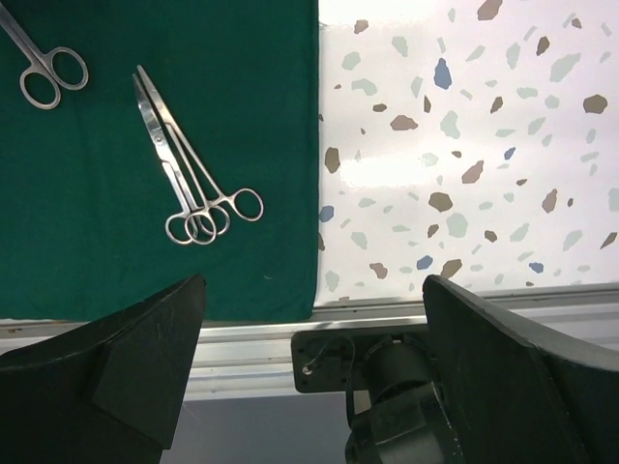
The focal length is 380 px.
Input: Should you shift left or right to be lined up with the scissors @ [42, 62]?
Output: Left.
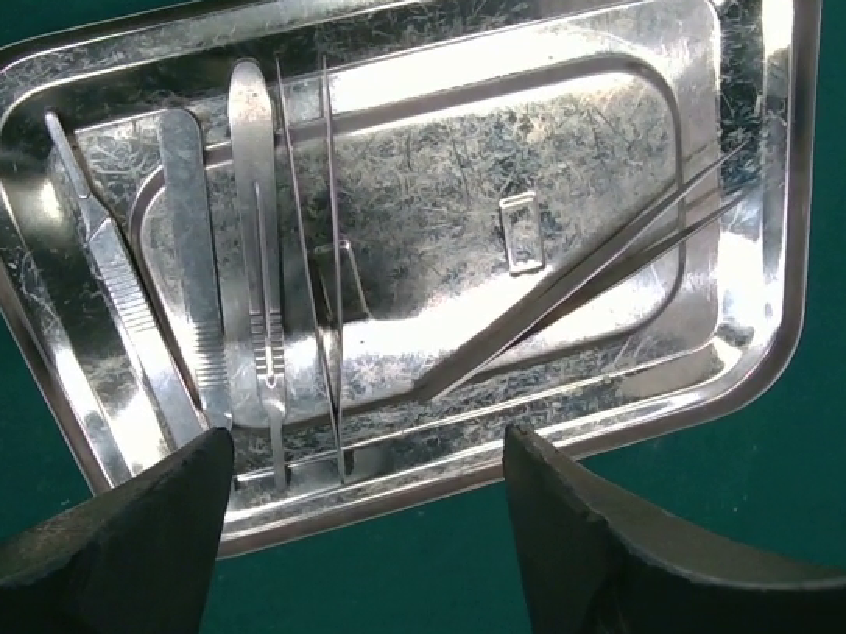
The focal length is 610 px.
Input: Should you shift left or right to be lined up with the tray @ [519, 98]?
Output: Right.
